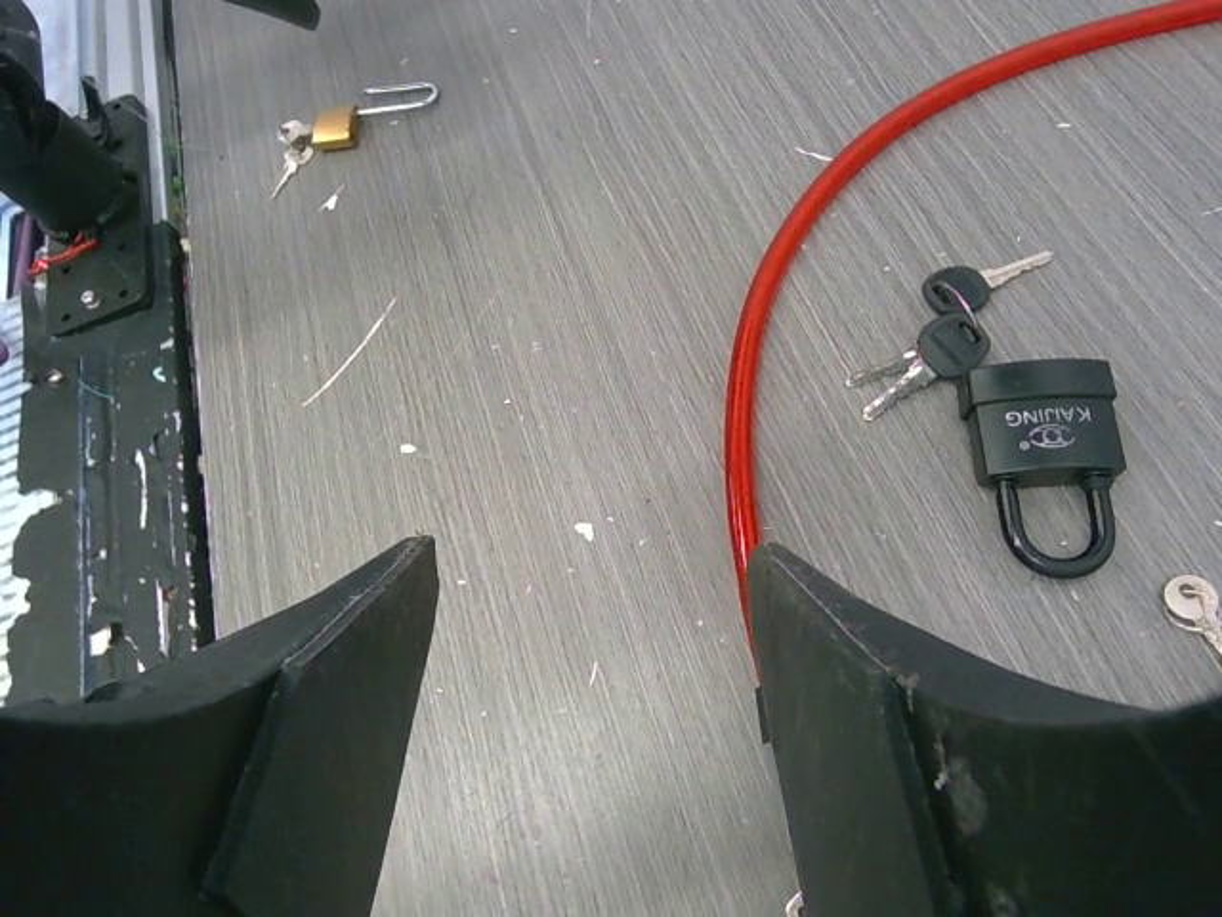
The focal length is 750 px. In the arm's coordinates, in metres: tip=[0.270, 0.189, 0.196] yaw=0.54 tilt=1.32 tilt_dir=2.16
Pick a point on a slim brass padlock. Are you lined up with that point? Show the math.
Slim brass padlock: pixel (337, 125)
Spot straight below the gripper: (664, 694)
Offset right in the picture ≈ -0.198 m
Offset up in the picture ≈ 0.354 m
Picture right, in the arm's axes = (cos(yaw), sin(yaw)) = (cos(0.54), sin(0.54)) = (0.858, 0.514)
Picture up, in the arm's axes = (-sin(yaw), cos(yaw)) = (-0.514, 0.858)
Move = offset right × picture right + offset up × picture up = -0.198 × (0.858, 0.514) + 0.354 × (-0.514, 0.858) = (-0.352, 0.202) m
Goal = tip + move = (0.270, 0.189) + (-0.352, 0.202) = (-0.082, 0.391) m
Distance to move = √((-0.352)² + 0.202²) = 0.406 m
Lined up (within 0.02 m)? 0.406 ≥ 0.02, so no
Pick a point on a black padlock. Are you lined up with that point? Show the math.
Black padlock: pixel (1041, 415)
Spot straight below the gripper: (664, 694)
Offset right in the picture ≈ 0.159 m
Offset up in the picture ≈ 0.100 m
Picture right, in the arm's axes = (cos(yaw), sin(yaw)) = (cos(0.54), sin(0.54)) = (0.858, 0.514)
Picture up, in the arm's axes = (-sin(yaw), cos(yaw)) = (-0.514, 0.858)
Move = offset right × picture right + offset up × picture up = 0.159 × (0.858, 0.514) + 0.100 × (-0.514, 0.858) = (0.085, 0.168) m
Goal = tip + move = (0.270, 0.189) + (0.085, 0.168) = (0.355, 0.357) m
Distance to move = √(0.085² + 0.168²) = 0.188 m
Lined up (within 0.02 m)? 0.188 ≥ 0.02, so no
